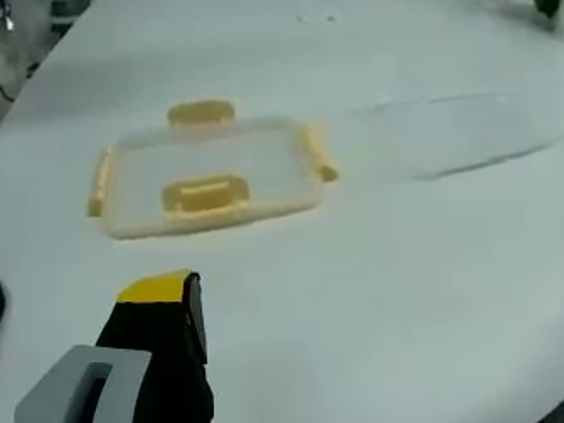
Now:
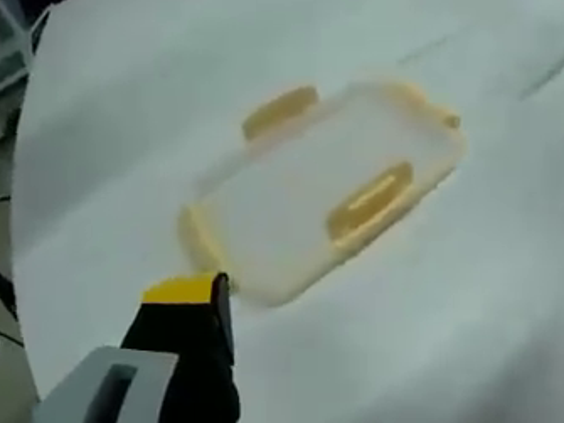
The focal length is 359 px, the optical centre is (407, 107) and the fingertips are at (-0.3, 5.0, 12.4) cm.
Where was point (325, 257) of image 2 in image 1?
[158, 222]
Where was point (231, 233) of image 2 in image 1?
[121, 180]
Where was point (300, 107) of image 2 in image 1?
[217, 116]
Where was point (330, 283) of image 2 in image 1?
[154, 242]
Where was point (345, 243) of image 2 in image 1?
[175, 219]
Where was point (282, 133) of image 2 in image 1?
[197, 132]
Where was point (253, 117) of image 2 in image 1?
[175, 108]
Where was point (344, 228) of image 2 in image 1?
[176, 205]
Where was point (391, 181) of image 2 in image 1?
[223, 186]
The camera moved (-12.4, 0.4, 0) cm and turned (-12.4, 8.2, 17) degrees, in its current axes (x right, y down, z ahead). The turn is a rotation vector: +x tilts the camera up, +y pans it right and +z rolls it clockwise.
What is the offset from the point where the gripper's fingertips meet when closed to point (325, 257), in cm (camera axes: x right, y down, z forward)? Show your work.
Match in image 1: (158, 222)
Lens distortion: too large to triangulate
Depth ≈ 18.8 cm
Right of the camera ≈ -4.7 cm
Down from the camera ≈ 8.5 cm
From the fingertips = (right, down, depth) − fingertips = (-4.7, 8.5, 18.8) − (-0.3, 5.0, 12.4) = (-4.4, 3.5, 6.4) cm
Would the fingertips close on that exact spot? no
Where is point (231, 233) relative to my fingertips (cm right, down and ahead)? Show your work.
Match in image 1: (121, 180)
Lens distortion: too large to triangulate
Depth ≈ 19.5 cm
Right of the camera ≈ -11.0 cm
Down from the camera ≈ 7.8 cm
From the fingertips = (right, down, depth) − fingertips = (-11.0, 7.8, 19.5) − (-0.3, 5.0, 12.4) = (-10.7, 2.8, 7.1) cm
Would the fingertips close on that exact spot? no
